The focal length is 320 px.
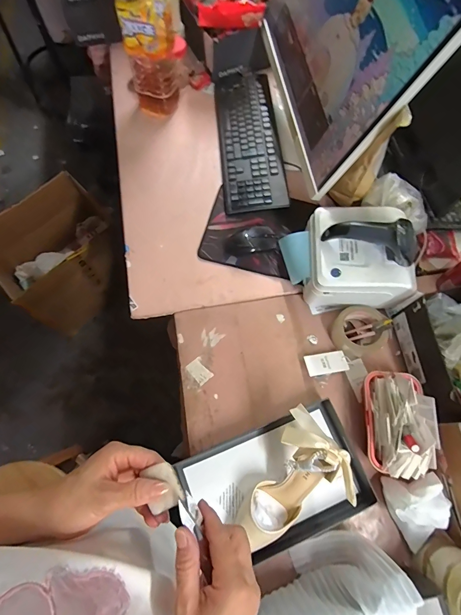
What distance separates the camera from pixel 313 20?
643 millimetres

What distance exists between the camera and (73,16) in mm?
923

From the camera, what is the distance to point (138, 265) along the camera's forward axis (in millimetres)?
715

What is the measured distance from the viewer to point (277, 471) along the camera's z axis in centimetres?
57.5

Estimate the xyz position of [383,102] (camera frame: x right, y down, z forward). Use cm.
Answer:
(23.5, -31.6, 49.4)

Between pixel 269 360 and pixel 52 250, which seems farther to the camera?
pixel 52 250

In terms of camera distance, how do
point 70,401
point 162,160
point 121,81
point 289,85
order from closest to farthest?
point 289,85 → point 162,160 → point 121,81 → point 70,401

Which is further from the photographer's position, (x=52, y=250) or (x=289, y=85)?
(x=52, y=250)

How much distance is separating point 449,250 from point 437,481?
48.8 centimetres

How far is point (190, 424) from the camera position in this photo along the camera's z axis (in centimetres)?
60.5

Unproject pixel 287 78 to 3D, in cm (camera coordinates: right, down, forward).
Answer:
(13.0, -52.2, 73.2)

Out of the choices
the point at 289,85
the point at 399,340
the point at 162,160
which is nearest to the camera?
the point at 399,340

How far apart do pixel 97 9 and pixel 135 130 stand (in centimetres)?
40.0

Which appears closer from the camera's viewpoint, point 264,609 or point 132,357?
point 264,609

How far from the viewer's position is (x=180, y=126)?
0.847 m

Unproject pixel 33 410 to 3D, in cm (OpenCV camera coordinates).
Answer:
(-76.7, 39.8, 124.6)

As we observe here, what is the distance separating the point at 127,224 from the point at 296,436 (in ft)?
1.905

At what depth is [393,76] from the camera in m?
0.477

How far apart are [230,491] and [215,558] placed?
0.958 feet

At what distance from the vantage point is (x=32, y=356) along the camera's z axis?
1294mm

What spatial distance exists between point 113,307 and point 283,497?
97.0 cm

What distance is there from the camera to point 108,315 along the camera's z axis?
1280 millimetres

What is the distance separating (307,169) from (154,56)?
0.444 m
